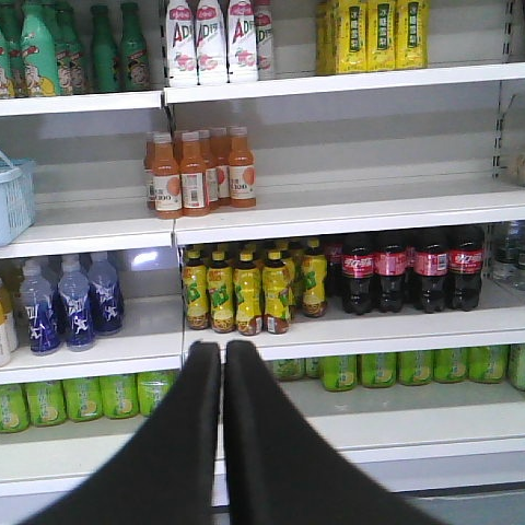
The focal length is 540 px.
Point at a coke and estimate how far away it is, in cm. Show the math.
Pixel: (358, 248)
Edges: (342, 273), (372, 273)
Apparent size = 372 - 342 = 30 px
Real size ≈ 6.3 cm
Distance = focal length · real size / apparent size = 540 · 6.3 / 30 = 113.4 cm
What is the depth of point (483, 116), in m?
1.466
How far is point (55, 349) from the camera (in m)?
1.142
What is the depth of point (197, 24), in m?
1.143
